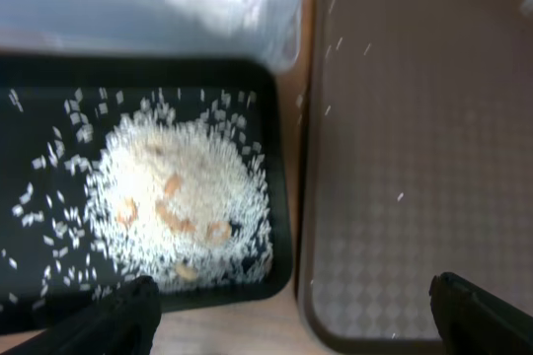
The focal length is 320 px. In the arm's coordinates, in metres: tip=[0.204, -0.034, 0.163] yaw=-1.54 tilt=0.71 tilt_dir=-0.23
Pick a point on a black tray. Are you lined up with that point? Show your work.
Black tray: pixel (18, 72)
Spot straight below the gripper: (246, 265)
Offset right in the picture ~ -0.179 m
Offset up in the picture ~ 0.142 m
Picture right, in the arm's axes = (cos(yaw), sin(yaw)) = (cos(-1.54), sin(-1.54)) = (0.031, -1.000)
Picture up, in the arm's axes = (-sin(yaw), cos(yaw)) = (1.000, 0.031)
Move = offset right * picture right + offset up * picture up = -0.179 * (0.031, -1.000) + 0.142 * (1.000, 0.031) = (0.136, 0.183) m
New position = tip + move = (0.204, -0.034) + (0.136, 0.183) = (0.340, 0.149) m
Distance to move = sqrt(0.136**2 + 0.183**2) = 0.228 m
Lined up (within 0.02 m)? 0.228 >= 0.02, so no
